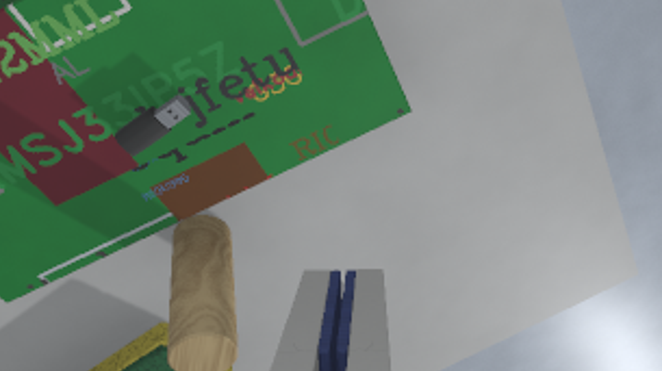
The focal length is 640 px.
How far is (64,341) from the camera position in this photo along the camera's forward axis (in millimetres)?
378

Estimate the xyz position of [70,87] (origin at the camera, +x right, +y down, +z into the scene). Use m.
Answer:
(-0.102, -0.038, 0.266)

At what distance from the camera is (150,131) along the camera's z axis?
271mm

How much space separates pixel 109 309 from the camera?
14.50 inches

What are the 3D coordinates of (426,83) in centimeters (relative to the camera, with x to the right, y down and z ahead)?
(4.8, -5.0, 31.3)

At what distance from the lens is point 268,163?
0.301m

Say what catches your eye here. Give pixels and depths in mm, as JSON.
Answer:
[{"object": "box", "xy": [94, 57], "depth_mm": 260}, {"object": "plug", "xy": [153, 124], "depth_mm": 269}, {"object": "cylinder", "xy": [202, 298], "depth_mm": 290}]

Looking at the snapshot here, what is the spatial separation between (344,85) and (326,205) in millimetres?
85

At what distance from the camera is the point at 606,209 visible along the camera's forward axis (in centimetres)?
38.4

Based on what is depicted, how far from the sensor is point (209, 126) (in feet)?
0.936

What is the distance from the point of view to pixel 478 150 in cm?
34.2

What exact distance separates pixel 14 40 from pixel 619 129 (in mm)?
297

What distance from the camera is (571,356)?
47.4 centimetres
